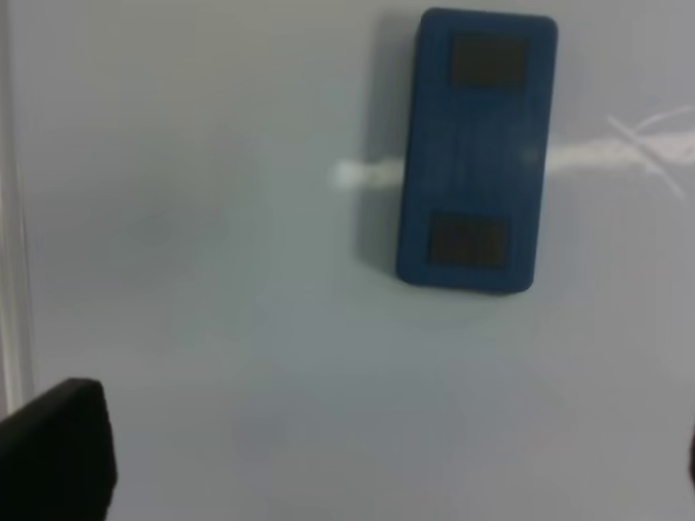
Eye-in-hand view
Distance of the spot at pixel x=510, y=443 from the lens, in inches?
Estimated at 12.0 in.
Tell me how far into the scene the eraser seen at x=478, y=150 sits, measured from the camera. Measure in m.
Roughly 0.279 m.
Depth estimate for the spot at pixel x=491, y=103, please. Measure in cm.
It's about 27.8 cm away.
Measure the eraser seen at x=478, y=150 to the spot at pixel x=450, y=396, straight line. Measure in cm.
I get 10.4 cm.
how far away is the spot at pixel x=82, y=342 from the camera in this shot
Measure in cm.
It's 31.1 cm away.
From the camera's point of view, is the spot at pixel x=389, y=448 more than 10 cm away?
yes
